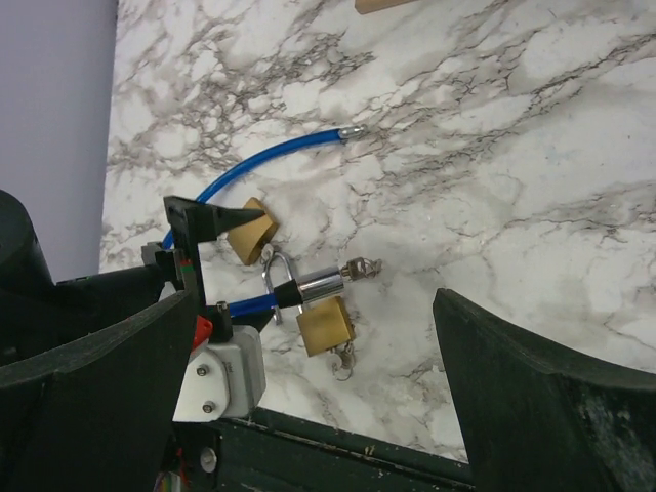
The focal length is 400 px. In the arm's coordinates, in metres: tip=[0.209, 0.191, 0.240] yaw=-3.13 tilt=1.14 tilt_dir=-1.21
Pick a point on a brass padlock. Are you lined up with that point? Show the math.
Brass padlock: at (324, 323)
Going straight down, the gripper lands at: (487, 303)
Error right in the picture ≈ -0.154 m
Error up in the picture ≈ -0.016 m
Picture right, in the arm's axes = (cos(yaw), sin(yaw)) = (cos(-3.13), sin(-3.13)) = (-1.000, -0.012)
Picture up, in the arm's axes = (-sin(yaw), cos(yaw)) = (0.012, -1.000)
Move = error right · picture right + error up · picture up = -0.154 · (-1.000, -0.012) + (-0.016) · (0.012, -1.000) = (0.154, 0.018) m
Goal = tip + move = (0.209, 0.191) + (0.154, 0.018) = (0.363, 0.209) m
Length of the move = √(0.154² + 0.018²) = 0.155 m
Lined up (within 0.02 m)? 0.155 ≥ 0.02, so no
